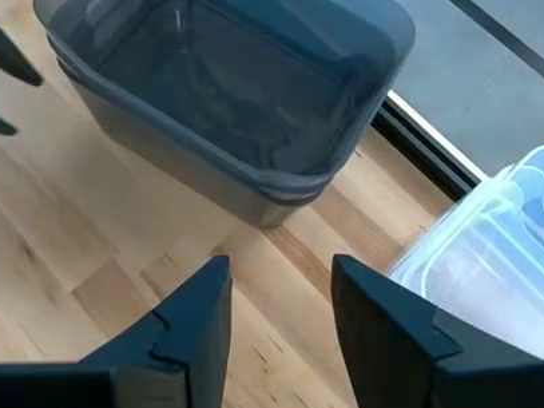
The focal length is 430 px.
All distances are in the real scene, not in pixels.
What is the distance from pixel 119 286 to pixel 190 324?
0.861ft

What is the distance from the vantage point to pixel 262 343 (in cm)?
31.6

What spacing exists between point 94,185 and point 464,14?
174.2 centimetres

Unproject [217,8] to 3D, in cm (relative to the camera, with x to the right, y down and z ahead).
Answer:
(-5.0, -17.7, 39.0)

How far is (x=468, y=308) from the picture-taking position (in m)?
0.338

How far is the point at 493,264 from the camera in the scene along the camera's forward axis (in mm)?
354

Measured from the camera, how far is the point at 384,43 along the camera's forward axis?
295 mm

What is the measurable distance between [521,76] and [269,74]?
1.569 meters

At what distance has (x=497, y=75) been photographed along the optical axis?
159.8 centimetres

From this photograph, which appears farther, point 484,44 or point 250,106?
point 484,44

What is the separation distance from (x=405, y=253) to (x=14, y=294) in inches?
11.60

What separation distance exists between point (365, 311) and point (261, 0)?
336 mm

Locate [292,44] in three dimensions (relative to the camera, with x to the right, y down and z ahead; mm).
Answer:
(17, -138, 378)

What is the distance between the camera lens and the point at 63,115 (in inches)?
13.57

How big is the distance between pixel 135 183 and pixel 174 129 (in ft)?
0.323

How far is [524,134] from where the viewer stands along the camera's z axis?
5.006ft

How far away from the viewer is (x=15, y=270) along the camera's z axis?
0.298 meters

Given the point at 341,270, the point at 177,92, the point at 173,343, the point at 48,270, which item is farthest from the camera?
the point at 177,92

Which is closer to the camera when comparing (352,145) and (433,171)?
(352,145)

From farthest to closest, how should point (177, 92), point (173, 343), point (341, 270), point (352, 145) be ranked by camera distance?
1. point (177, 92)
2. point (352, 145)
3. point (341, 270)
4. point (173, 343)

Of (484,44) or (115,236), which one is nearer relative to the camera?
(115,236)

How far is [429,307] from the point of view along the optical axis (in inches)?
3.10

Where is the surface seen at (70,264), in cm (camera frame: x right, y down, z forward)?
(-14.7, 4.4, 30.8)
